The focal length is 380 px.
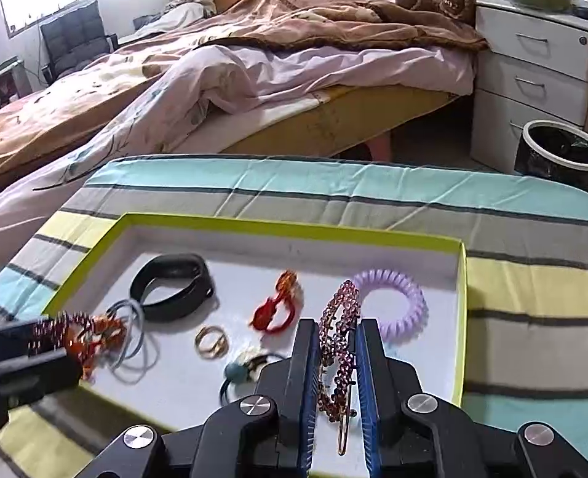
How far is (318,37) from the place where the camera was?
0.894 m

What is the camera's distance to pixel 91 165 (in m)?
0.620

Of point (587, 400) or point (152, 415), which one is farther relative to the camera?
point (152, 415)

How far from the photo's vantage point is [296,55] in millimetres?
873

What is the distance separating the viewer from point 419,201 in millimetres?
302

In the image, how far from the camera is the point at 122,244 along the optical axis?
1.033ft

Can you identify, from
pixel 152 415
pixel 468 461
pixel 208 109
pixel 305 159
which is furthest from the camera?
pixel 208 109

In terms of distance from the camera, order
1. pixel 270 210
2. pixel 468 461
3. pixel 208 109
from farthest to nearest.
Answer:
pixel 208 109
pixel 270 210
pixel 468 461

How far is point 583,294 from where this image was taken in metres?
0.200

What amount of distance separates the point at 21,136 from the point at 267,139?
0.737m

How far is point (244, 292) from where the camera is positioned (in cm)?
26.3

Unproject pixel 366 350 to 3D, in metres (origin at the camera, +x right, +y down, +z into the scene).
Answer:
(0.020, 0.031, 0.102)

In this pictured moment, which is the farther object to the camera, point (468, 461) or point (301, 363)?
point (301, 363)

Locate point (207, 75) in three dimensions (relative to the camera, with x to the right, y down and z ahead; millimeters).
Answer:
(-182, -330, 708)

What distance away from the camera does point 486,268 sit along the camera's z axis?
0.237 meters

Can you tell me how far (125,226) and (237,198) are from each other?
4.30 inches

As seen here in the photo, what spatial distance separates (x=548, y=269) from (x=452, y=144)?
121.1 cm

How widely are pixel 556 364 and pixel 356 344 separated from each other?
0.488ft

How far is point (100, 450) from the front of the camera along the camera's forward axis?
0.614 ft

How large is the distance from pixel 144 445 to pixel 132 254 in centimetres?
28.0

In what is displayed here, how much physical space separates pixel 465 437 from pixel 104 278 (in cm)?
30.6

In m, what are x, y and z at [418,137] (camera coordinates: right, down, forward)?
(0.471, -0.391, 1.358)

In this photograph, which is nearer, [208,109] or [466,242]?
[466,242]
